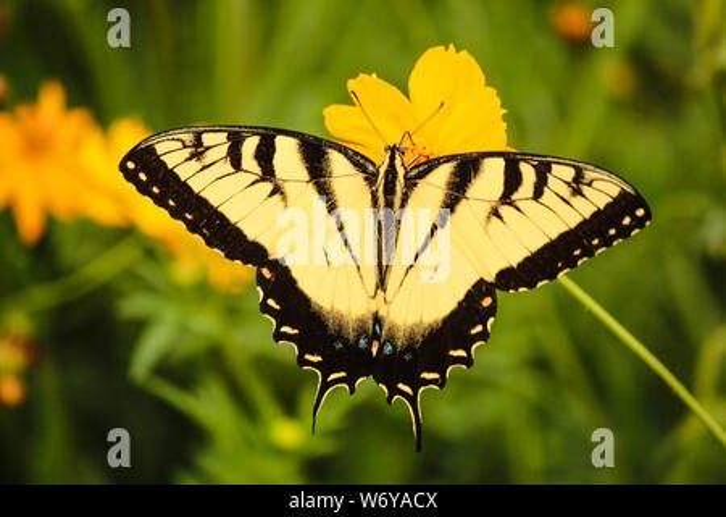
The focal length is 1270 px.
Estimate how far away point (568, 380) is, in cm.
32.8
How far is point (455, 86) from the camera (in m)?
0.232
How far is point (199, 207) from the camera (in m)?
0.247
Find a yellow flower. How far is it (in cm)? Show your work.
Position in the image: (426, 110)
Edges: (325, 120), (500, 104)
Apparent size = sqrt((500 - 325)**2 + (120 - 104)**2) = 176 px
Physical size ~ 3.2 cm
Depth = focal length * physical size / apparent size = 1270 * 3.2 / 176 = 23.1 cm
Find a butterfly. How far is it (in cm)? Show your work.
Position in the image: (381, 243)
Edges: (125, 175), (633, 233)
Apparent size = sqrt((633 - 125)**2 + (233 - 175)**2) = 511 px
Physical size ~ 9.8 cm
Depth = focal length * physical size / apparent size = 1270 * 9.8 / 511 = 24.4 cm
